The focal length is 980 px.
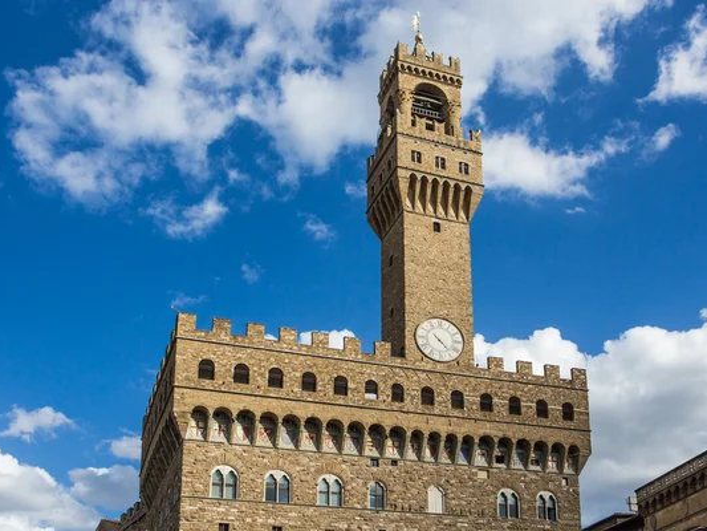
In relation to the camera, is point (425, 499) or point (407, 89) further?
point (407, 89)

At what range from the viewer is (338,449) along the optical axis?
5115cm

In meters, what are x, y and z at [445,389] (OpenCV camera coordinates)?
(5.02, 6.80, 54.01)

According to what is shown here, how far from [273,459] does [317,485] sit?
2.60 meters

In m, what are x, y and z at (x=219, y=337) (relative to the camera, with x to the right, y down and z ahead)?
(-6.86, 3.70, 50.39)

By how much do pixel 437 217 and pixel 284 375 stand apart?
14864mm

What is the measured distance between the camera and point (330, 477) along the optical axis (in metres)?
50.4

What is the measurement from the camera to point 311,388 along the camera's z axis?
169 ft

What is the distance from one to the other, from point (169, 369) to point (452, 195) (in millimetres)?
20346

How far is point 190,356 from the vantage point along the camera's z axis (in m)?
49.5

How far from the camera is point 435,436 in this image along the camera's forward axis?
52759mm

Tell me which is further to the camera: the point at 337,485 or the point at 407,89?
the point at 407,89

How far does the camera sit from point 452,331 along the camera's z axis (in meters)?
56.4

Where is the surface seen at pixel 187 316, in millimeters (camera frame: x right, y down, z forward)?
(-8467, 2608, 50264)

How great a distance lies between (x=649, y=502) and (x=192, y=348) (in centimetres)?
2512

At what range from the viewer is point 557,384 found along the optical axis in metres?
56.5

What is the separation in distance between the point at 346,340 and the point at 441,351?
580 cm

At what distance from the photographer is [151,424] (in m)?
57.6

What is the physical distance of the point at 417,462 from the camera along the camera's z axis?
52.3 m

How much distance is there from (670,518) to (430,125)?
28155mm
